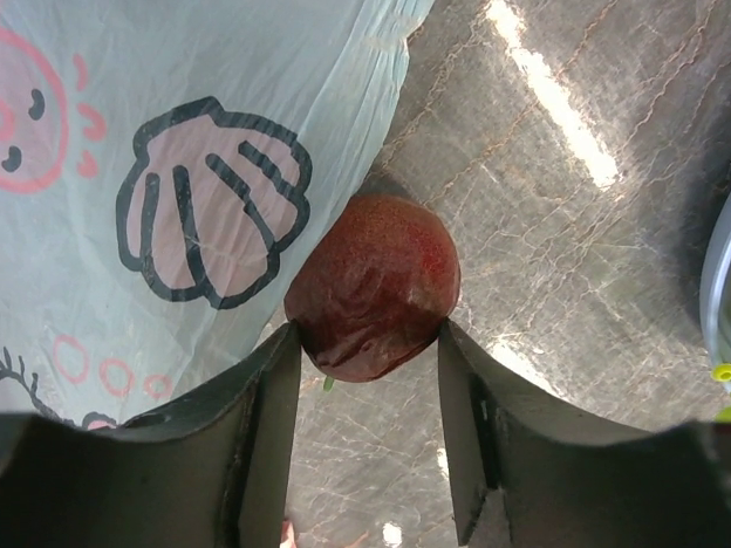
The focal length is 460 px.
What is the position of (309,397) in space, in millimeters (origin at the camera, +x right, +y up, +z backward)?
(-26, -58, -218)

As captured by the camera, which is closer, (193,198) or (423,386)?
(193,198)

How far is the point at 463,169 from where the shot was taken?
0.163m

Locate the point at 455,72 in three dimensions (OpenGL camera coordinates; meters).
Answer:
(0.029, 0.065, -0.147)

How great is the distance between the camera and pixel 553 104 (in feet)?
0.500

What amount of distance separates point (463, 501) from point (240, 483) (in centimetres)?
5.4

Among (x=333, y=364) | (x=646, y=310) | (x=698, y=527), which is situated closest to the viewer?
(x=698, y=527)

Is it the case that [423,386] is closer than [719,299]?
No

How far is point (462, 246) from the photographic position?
179 millimetres

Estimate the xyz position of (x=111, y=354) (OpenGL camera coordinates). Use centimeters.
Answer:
(-6.5, -2.0, -11.8)

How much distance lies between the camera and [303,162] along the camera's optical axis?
0.339 ft

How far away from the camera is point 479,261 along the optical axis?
0.600 feet

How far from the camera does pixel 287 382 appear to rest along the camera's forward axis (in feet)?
0.386

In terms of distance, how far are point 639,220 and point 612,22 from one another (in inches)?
2.90

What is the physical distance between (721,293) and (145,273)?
0.184 m

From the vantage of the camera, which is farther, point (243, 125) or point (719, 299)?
point (719, 299)

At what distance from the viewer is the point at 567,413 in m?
0.079

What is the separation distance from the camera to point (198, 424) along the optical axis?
0.070 metres

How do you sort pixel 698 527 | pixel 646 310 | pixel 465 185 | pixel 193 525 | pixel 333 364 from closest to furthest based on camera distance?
pixel 698 527, pixel 193 525, pixel 333 364, pixel 465 185, pixel 646 310

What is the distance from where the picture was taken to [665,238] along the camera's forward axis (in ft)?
0.587

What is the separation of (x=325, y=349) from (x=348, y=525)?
186mm

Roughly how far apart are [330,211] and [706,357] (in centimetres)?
20.6

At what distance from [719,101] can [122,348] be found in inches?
7.96
